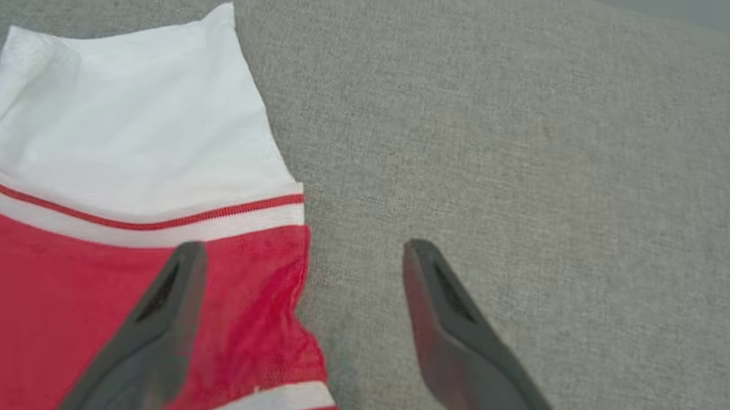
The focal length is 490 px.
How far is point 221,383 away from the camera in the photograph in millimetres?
170

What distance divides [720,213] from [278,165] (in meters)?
0.212

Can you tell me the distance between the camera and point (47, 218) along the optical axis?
0.595 ft

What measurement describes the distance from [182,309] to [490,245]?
0.163 metres

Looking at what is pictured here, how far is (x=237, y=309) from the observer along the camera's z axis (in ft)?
0.582

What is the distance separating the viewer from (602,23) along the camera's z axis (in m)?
0.303

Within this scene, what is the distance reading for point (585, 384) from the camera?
0.206 m

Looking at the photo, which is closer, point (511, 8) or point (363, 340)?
point (363, 340)

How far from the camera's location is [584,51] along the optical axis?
28.7 cm

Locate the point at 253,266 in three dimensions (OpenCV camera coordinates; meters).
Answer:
(-0.044, 0.024, 0.186)

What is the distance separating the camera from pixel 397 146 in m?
0.235

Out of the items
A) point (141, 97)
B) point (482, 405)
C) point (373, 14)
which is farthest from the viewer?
point (373, 14)

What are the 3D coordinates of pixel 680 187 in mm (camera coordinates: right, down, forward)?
(151, -8, 256)

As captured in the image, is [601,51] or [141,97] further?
[601,51]

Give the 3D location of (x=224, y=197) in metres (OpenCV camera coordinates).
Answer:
(-0.058, -0.003, 0.195)

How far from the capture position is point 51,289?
0.577 feet

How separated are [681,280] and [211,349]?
0.206m

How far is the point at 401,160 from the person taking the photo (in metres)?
0.232

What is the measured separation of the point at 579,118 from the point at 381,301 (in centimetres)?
14.4

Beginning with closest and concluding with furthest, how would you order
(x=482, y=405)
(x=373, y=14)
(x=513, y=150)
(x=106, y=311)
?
(x=482, y=405), (x=106, y=311), (x=513, y=150), (x=373, y=14)

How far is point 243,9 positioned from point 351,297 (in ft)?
0.541

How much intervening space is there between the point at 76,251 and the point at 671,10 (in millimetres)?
711

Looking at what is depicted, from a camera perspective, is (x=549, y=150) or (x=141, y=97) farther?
(x=549, y=150)
